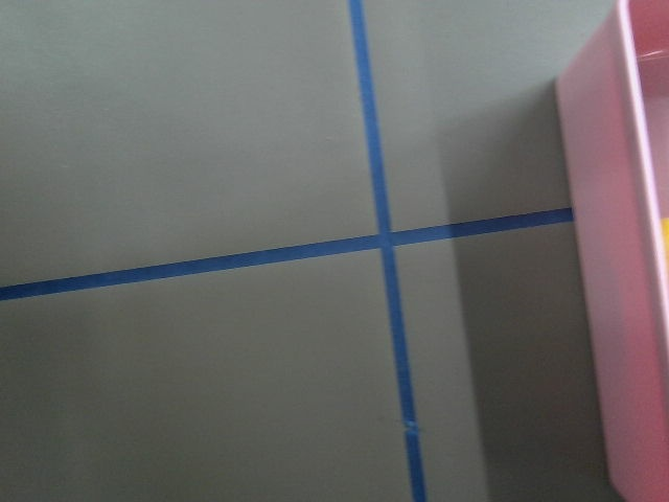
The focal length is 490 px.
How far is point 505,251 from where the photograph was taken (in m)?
0.347

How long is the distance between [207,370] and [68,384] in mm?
104

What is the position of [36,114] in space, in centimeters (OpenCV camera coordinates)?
(-22.2, -10.3, 35.9)

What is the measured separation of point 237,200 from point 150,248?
0.073m

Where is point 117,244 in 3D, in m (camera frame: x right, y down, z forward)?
(-0.159, -0.007, 0.356)

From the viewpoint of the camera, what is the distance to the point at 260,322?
0.353m

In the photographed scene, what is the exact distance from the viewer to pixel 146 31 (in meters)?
0.357

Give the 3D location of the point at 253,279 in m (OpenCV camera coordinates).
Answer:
(-0.059, 0.019, 0.353)

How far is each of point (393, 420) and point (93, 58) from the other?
1.130 feet

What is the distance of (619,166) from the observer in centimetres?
26.8

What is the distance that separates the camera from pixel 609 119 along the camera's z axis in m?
0.271

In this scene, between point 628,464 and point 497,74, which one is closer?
point 628,464

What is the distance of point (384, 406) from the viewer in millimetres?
349

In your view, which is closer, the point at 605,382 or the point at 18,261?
the point at 605,382

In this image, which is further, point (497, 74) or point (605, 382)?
point (497, 74)

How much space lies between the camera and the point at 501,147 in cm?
34.8

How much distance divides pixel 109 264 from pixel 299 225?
0.143 metres

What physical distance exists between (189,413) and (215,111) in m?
0.221

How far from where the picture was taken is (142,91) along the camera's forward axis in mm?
357

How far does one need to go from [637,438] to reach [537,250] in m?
0.132

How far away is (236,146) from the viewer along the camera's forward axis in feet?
1.163
